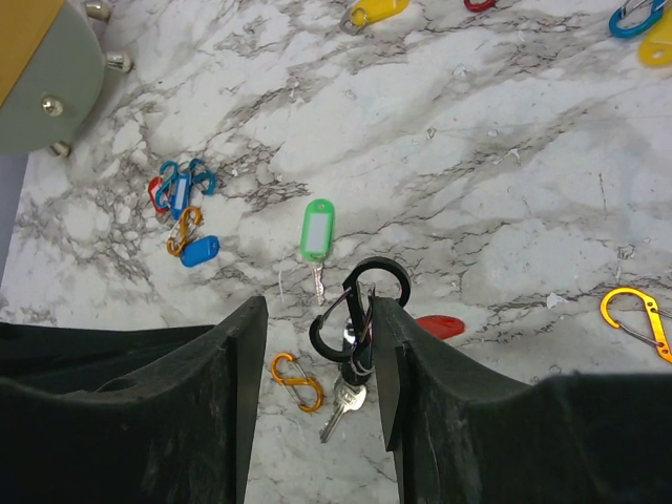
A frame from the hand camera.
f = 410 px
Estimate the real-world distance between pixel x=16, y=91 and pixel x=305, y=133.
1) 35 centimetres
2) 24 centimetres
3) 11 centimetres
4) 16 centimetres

1)

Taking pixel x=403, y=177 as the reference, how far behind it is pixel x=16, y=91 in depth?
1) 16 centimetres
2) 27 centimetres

1)

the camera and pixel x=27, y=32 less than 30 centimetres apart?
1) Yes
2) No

2)

